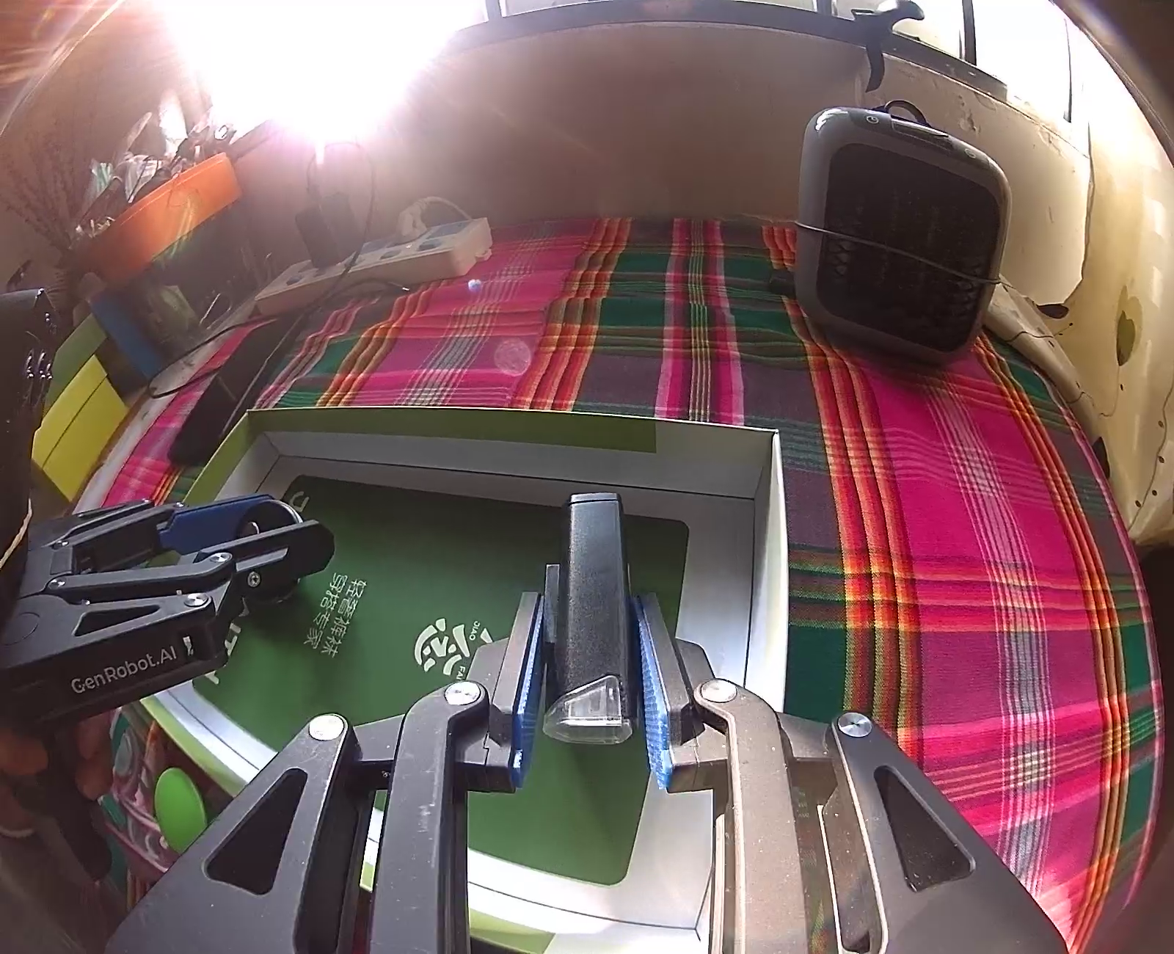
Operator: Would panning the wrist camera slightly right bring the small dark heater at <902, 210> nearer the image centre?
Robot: yes
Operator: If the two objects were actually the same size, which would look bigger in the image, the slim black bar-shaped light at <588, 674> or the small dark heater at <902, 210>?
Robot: the slim black bar-shaped light
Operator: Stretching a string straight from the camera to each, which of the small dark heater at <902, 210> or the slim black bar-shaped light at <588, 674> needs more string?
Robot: the small dark heater
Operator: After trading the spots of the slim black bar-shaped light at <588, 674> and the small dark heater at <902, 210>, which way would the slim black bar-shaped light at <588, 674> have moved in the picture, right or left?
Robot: right
